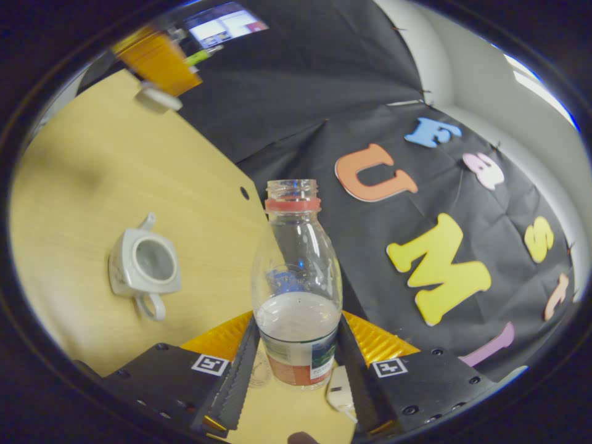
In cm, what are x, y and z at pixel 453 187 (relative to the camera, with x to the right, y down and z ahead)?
(73.3, -18.9, 69.6)

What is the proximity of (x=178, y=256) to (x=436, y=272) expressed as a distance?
2.415 ft

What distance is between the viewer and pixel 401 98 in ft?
3.649

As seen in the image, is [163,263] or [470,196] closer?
[163,263]

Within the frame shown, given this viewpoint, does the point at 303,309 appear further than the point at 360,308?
No

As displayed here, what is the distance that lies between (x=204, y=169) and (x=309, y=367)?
640 millimetres

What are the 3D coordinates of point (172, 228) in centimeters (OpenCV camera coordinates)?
(-22.3, 1.2, 30.6)

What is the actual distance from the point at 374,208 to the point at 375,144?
49.4 centimetres

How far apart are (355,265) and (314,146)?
0.752m

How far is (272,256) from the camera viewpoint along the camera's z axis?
0.103 meters

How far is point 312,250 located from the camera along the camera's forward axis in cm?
10.3

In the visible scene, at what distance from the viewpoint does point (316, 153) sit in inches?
38.78

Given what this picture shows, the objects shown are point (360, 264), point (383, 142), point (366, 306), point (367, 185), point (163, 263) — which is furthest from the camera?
point (383, 142)

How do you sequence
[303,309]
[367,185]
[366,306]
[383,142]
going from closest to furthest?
[303,309]
[366,306]
[367,185]
[383,142]

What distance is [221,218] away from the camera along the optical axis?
50.3 cm

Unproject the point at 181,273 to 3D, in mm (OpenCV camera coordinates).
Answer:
(-179, 89, 262)

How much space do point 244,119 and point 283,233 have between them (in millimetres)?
1085

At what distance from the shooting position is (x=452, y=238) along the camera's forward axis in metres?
0.578

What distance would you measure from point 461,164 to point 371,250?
31.31 inches

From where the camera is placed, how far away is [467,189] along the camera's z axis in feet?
2.194

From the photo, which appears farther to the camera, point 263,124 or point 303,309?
point 263,124

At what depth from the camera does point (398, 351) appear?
0.069 m

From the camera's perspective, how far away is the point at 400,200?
2.415 feet
